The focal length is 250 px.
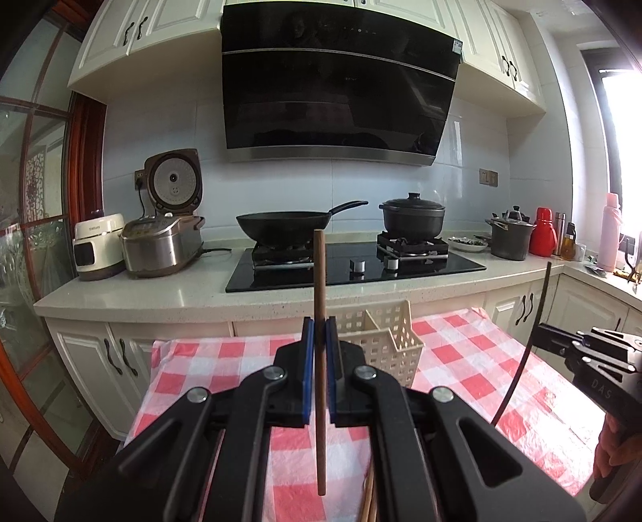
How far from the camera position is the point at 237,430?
54mm

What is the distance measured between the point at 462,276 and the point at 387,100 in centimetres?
70.3

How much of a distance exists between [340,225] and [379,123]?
48.9 centimetres

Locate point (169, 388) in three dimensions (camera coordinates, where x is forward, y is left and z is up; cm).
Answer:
(36.2, 28.4, -23.3)

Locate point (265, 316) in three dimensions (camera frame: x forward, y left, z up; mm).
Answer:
(525, 120, -114)

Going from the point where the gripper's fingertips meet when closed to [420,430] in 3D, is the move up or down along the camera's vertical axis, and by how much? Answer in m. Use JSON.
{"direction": "down", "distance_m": 0.019}

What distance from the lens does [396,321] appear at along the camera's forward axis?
402 mm

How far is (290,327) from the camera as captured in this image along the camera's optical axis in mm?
562

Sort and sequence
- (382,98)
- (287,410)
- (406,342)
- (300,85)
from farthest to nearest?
(382,98)
(300,85)
(406,342)
(287,410)

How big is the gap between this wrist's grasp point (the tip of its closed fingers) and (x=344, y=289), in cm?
46.7

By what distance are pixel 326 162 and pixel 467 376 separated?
968 millimetres

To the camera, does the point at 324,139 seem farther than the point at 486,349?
Yes

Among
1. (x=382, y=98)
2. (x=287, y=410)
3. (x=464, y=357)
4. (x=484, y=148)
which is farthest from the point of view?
(x=484, y=148)

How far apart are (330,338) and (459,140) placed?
146.1 cm

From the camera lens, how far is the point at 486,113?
3.519 ft

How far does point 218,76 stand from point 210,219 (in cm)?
68.3

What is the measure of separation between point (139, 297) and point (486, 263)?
1133 mm

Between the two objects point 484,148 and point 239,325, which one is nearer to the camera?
point 239,325

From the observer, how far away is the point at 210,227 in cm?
102.5

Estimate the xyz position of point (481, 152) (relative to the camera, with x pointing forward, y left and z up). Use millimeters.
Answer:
(1142, -969, 670)

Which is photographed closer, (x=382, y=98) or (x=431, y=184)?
(x=382, y=98)

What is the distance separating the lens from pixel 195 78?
79.8 cm

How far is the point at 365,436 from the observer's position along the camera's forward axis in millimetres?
290

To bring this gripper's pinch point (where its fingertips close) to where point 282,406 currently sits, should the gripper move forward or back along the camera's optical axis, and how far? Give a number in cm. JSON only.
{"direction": "back", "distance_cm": 6.1}

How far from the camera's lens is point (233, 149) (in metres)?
0.855

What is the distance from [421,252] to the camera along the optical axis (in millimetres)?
827

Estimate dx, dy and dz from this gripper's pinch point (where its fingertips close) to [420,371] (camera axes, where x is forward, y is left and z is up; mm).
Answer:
(290, -194, -172)
